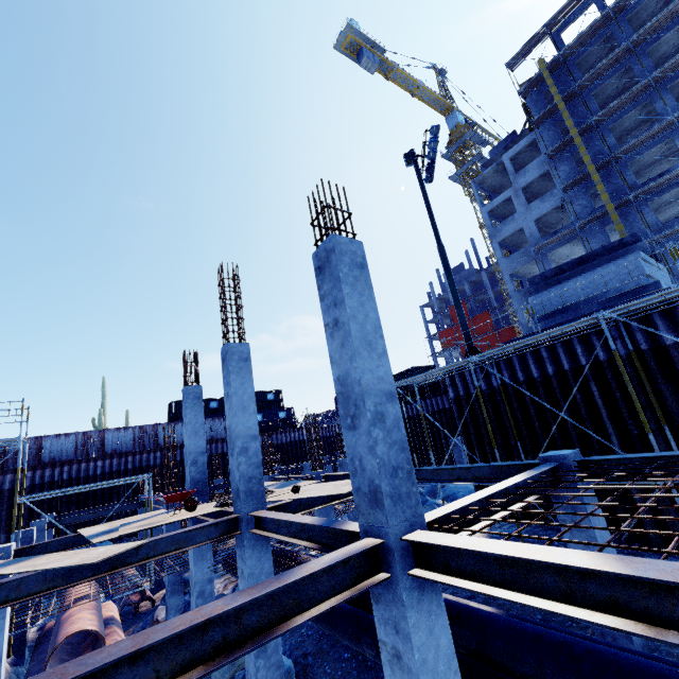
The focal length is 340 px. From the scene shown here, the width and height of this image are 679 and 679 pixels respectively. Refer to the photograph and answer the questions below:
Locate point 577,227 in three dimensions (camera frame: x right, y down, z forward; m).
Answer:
(21.59, -10.15, 30.78)

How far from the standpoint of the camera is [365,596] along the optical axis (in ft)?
25.5

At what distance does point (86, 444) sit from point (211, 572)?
2340 cm

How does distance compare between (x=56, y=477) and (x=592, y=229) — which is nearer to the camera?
(x=56, y=477)

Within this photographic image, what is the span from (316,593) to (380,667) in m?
7.22

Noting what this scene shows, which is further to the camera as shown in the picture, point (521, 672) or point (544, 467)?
point (544, 467)

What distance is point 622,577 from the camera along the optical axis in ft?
8.02

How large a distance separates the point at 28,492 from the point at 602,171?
5179cm

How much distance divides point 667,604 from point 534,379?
10.5m

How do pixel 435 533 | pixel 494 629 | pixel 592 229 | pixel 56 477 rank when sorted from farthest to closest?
pixel 592 229
pixel 56 477
pixel 494 629
pixel 435 533

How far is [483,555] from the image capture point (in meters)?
3.30

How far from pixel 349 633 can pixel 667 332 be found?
10957mm

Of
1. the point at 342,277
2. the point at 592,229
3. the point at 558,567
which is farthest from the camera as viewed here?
the point at 592,229

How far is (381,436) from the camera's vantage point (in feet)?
14.2

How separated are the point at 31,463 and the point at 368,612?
29.6m

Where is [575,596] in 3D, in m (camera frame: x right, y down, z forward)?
(1.86, 2.02, 2.67)

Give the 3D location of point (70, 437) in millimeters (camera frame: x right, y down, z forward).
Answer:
(-21674, 7909, 27359)

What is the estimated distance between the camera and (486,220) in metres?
38.9

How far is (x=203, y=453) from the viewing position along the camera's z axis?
12.2 metres

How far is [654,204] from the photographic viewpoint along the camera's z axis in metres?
28.9

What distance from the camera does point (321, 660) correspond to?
9.10 m

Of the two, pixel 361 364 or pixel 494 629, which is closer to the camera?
pixel 361 364

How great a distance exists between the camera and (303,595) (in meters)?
3.44
